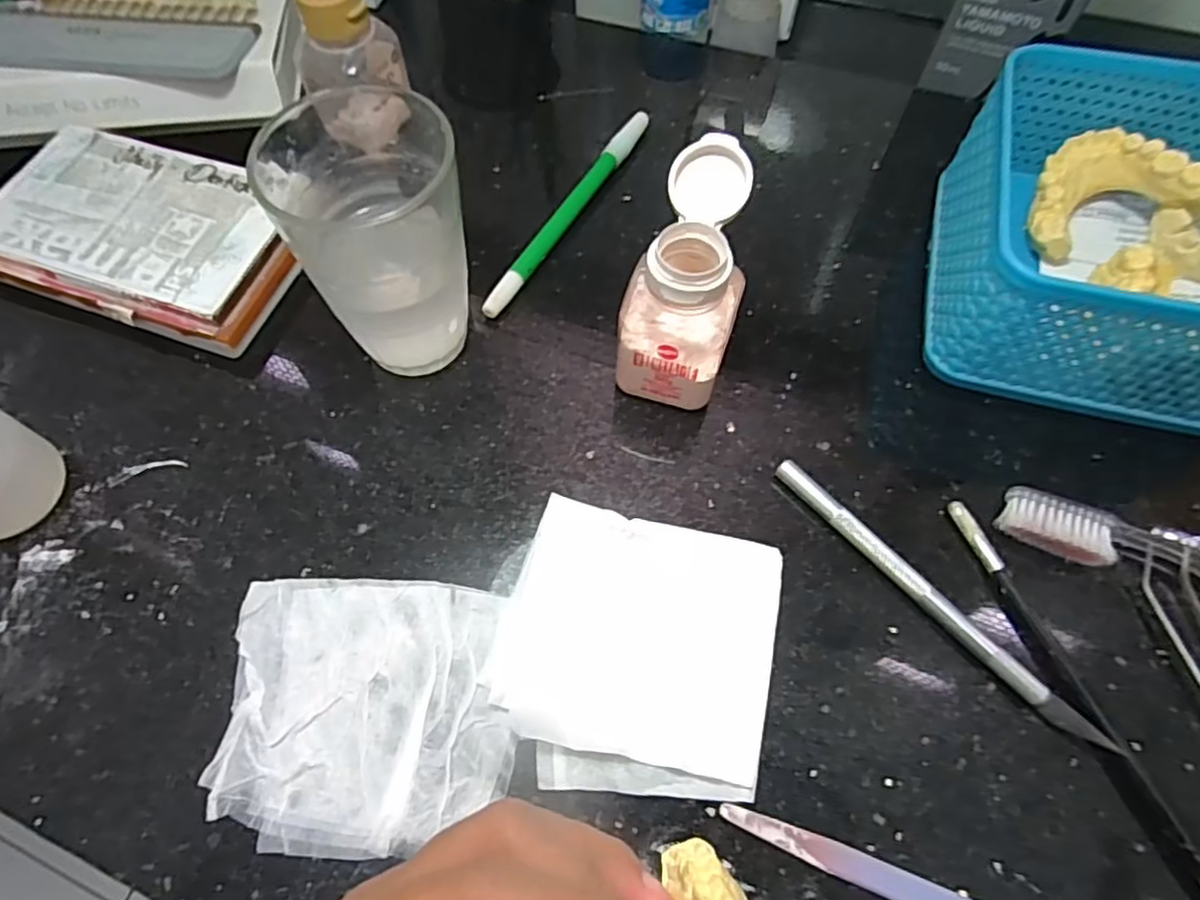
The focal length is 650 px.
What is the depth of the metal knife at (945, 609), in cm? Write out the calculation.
Edges: (776, 467), (1096, 745)
True size across the view: about 15.3 cm
Size in pixels = sqrt((1096 - 776)^2 + (745 - 467)^2) = 424 px
Depth = focal length * true size / size in pixels = 650 * 15.3 / 424 = 23.5 cm
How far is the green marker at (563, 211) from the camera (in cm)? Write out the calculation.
Edges: (647, 112), (484, 316)
True size across the view: about 12.7 cm
Size in pixels = sqrt((647 - 484)^2 + (316 - 112)^2) = 261 px
Depth = focal length * true size / size in pixels = 650 * 12.7 / 261 = 31.6 cm
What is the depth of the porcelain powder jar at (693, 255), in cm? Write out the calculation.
Edges: (731, 135), (649, 400)
True size across the view: about 10.8 cm
Size in pixels = sqrt((731 - 649)^2 + (400 - 135)^2) = 277 px
Depth = focal length * true size / size in pixels = 650 * 10.8 / 277 = 25.3 cm
